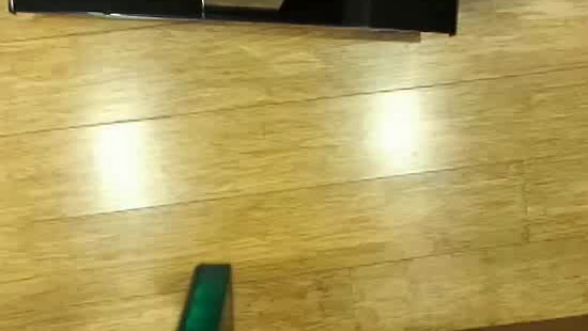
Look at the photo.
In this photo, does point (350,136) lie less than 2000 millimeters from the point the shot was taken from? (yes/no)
Yes

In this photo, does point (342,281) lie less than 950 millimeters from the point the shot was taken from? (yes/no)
No

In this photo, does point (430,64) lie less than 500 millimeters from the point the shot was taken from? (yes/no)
No

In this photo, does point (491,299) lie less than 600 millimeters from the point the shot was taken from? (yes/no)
No

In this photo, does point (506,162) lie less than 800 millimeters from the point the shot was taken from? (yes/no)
No

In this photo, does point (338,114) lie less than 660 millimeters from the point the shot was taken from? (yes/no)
No

